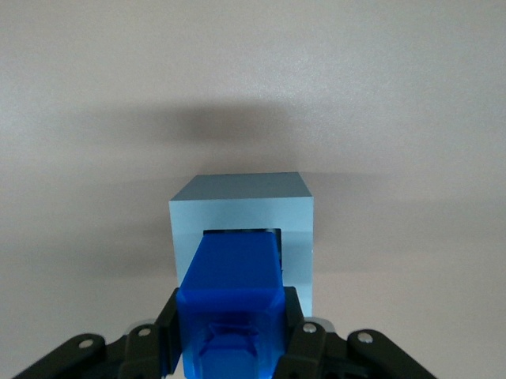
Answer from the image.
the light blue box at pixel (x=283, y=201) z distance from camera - 19 cm.
